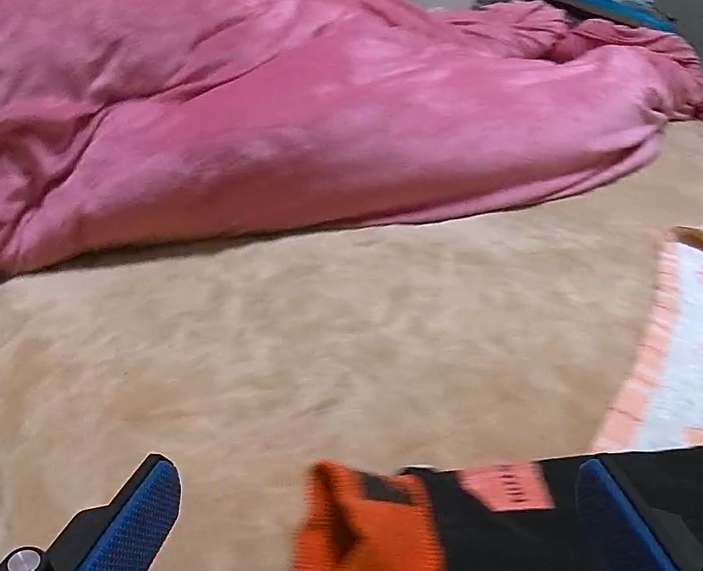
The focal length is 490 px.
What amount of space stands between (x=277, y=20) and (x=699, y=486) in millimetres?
518

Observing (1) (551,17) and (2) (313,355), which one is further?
(1) (551,17)

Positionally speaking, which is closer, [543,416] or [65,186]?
[543,416]

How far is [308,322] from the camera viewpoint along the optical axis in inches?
12.29

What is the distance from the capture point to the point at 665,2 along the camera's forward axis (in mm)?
1410

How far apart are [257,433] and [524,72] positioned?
0.546 metres

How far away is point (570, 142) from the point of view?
0.523 m

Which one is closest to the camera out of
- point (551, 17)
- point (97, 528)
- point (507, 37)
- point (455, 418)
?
point (97, 528)

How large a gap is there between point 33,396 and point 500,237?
1.273ft

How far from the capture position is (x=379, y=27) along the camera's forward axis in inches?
19.85

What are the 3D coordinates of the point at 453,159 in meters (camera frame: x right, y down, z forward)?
(0.092, -0.116, 0.433)

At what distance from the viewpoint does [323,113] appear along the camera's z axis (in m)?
0.383

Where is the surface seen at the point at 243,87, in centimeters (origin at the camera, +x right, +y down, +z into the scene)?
(-9.1, -16.6, 38.1)

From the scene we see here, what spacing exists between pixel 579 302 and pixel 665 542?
0.316m

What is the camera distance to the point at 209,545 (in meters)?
0.182

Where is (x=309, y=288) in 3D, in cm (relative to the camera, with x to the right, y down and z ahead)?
(-2.9, 0.2, 34.2)

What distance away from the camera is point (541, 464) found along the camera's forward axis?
221mm

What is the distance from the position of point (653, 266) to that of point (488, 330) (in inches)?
9.11

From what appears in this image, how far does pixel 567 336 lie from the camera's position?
1.034 feet

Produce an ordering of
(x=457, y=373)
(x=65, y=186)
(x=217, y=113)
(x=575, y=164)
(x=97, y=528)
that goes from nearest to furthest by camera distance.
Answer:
1. (x=97, y=528)
2. (x=457, y=373)
3. (x=65, y=186)
4. (x=217, y=113)
5. (x=575, y=164)

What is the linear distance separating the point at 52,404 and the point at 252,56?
1.090 ft

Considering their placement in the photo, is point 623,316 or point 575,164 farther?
point 575,164

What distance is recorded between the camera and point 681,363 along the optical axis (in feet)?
0.964
